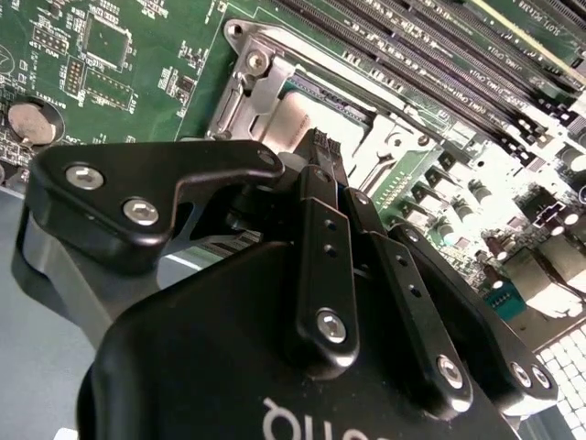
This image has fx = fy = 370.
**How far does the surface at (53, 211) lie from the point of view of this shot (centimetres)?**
7.0 cm

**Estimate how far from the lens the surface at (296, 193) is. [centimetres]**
11.8 cm

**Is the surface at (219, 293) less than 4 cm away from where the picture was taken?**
nope

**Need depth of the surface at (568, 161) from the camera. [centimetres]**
16.8 cm

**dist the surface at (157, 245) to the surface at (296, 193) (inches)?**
2.2 in

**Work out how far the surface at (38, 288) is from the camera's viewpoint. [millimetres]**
83 mm

